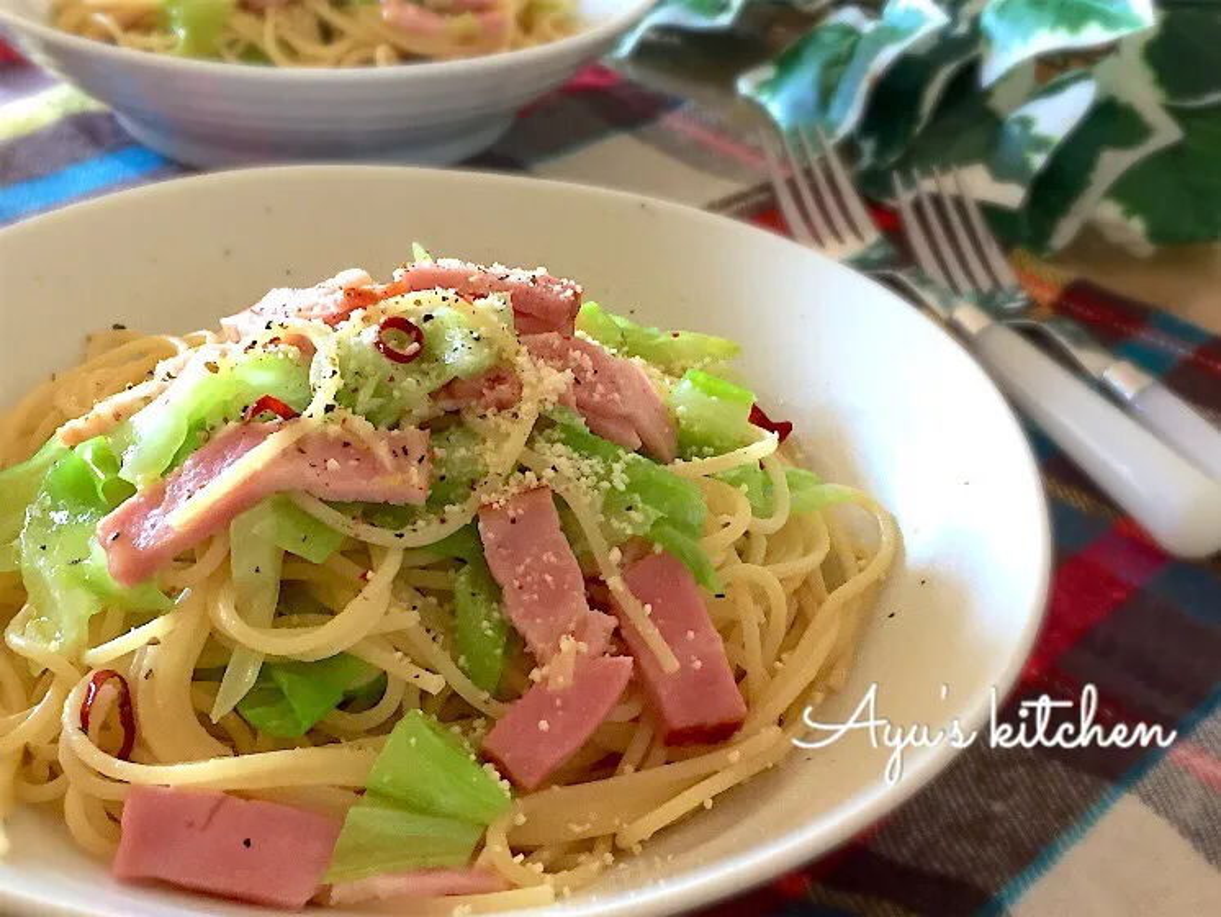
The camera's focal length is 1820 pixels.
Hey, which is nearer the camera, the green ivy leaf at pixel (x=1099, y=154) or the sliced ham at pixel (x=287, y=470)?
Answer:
sliced ham
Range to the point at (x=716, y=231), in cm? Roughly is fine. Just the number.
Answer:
40
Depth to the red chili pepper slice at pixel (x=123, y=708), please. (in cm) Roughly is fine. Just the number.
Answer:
31
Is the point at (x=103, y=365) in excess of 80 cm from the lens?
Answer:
Nope.
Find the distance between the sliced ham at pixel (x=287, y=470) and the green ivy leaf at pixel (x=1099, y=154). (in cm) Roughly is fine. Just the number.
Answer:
26
